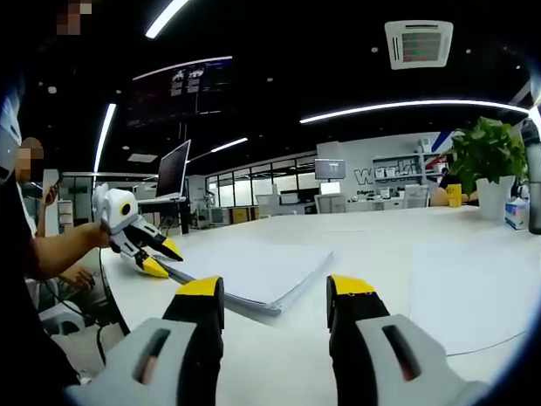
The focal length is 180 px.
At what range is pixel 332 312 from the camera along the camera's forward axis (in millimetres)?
79

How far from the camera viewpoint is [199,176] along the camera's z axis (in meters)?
5.593

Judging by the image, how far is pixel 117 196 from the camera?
0.763 feet

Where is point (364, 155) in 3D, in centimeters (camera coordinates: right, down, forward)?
(273.5, -136.9, 474.3)

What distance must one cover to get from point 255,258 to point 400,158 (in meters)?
5.416

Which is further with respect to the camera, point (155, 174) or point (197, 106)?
point (155, 174)

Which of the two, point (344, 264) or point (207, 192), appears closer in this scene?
point (344, 264)

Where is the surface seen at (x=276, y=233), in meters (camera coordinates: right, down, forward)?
(0.020, 0.110, 0.658)

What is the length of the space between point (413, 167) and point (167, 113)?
216.71 inches

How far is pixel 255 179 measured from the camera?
18.415 ft

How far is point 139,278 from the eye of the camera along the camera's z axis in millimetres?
240

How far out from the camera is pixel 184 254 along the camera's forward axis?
0.345 meters

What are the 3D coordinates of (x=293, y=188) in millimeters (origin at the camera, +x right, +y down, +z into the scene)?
(702, -452, 5548)

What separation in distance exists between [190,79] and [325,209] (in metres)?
2.742

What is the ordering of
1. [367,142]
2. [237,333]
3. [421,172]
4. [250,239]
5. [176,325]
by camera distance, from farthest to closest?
[367,142], [421,172], [250,239], [237,333], [176,325]

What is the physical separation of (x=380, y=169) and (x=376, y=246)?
494.8 centimetres

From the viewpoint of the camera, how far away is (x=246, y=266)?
269 millimetres

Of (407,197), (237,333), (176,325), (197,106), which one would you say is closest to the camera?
(176,325)

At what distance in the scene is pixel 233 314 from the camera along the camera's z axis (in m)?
0.164

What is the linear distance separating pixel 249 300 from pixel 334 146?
5642mm

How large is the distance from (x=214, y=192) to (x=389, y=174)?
523.2cm

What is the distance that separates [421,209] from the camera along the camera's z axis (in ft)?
2.538

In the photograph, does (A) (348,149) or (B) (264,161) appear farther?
(B) (264,161)
